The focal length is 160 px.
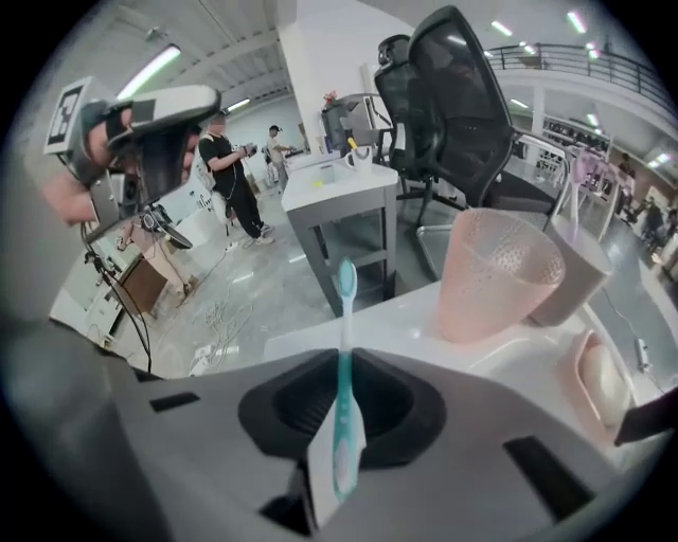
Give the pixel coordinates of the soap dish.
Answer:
[599, 381]

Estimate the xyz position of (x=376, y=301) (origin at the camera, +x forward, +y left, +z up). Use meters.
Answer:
(0.974, -0.189, -0.198)

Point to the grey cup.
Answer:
(576, 277)

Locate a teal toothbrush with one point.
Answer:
[346,319]

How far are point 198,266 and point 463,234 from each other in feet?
9.99

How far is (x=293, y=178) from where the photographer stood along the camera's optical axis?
775mm

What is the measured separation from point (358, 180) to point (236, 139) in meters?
5.07

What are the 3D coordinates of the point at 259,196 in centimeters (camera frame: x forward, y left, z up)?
(396.6, 247.0, 207.1)

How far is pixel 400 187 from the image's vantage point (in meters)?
1.48

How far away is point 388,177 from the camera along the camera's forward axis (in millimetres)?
497

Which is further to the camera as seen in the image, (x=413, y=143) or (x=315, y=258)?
(x=413, y=143)

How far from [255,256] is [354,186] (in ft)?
5.67

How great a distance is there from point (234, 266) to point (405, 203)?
6.709ft

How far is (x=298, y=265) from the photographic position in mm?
1545

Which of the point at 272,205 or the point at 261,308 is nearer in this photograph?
the point at 261,308

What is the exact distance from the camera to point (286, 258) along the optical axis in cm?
165.4

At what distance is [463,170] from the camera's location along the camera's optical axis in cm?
45.3

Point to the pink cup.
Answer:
(495, 277)

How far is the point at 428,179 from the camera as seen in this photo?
977mm

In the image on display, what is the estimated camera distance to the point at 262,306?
1.26m

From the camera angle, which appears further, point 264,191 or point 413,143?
point 264,191
